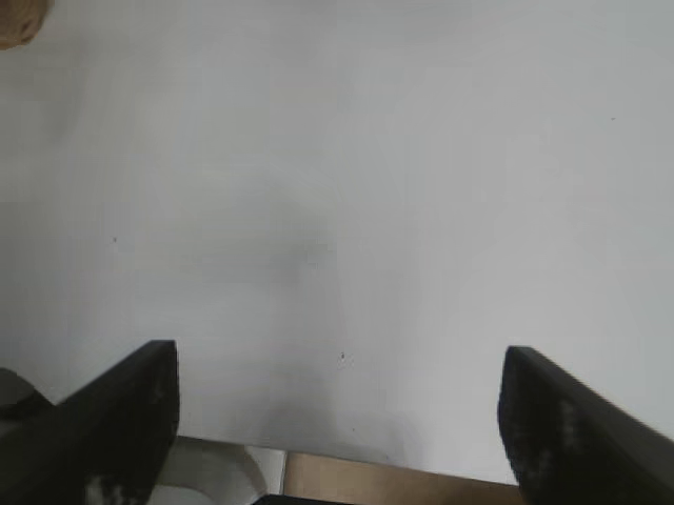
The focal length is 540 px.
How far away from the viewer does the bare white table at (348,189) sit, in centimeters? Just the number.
28.9
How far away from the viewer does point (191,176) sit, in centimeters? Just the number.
29.2
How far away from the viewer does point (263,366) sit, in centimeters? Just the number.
28.5
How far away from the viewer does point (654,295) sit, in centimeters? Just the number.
28.2
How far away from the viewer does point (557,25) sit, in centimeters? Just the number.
29.3
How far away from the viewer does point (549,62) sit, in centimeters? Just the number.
29.1
